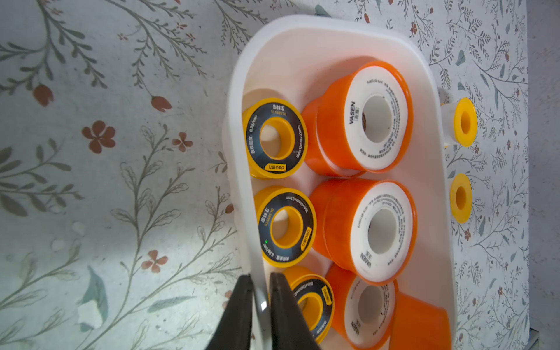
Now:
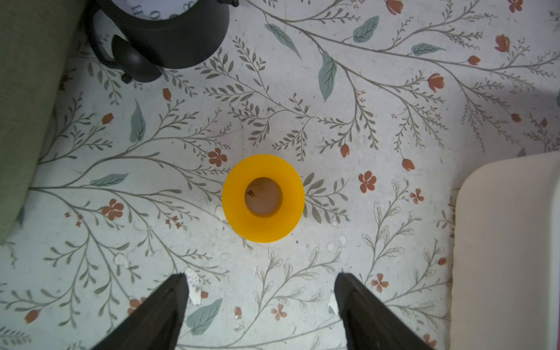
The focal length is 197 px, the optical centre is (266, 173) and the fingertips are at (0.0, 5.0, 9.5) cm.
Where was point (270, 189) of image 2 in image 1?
out of view
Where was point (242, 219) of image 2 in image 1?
out of view
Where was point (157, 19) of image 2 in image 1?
out of view
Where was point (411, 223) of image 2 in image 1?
[182, 176]
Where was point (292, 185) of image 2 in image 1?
out of view
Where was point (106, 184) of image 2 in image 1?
out of view
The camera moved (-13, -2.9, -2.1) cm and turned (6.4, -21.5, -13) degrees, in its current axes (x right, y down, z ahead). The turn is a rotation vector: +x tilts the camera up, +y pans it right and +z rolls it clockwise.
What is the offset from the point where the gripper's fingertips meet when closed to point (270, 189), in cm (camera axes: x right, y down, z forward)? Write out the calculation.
Match in image 1: out of view, so can't triangulate
Estimated depth ≈ 16.2 cm
Right of the camera = (x − centre x) × depth / focal length = (270 − 266) × 16.2 / 197 = 0.3 cm
Down from the camera = (y − centre y) × depth / focal length = (189 − 173) × 16.2 / 197 = 1.3 cm
Offset = (right, down, depth) − fingertips = (0.3, 1.3, 16.2) − (0.0, 5.0, 9.5) = (0.3, -3.7, 6.7) cm
Would closing now pinch that exact spot? no
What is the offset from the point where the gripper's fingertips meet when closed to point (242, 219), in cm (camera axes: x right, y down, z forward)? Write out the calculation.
Match in image 1: out of view, so can't triangulate
Estimated depth ≈ 13.6 cm
Right of the camera ≈ -1.7 cm
Down from the camera ≈ 3.0 cm
Offset = (right, down, depth) − fingertips = (-1.7, 3.0, 13.6) − (0.0, 5.0, 9.5) = (-1.7, -2.0, 4.1) cm
Would closing now pinch that exact spot? no
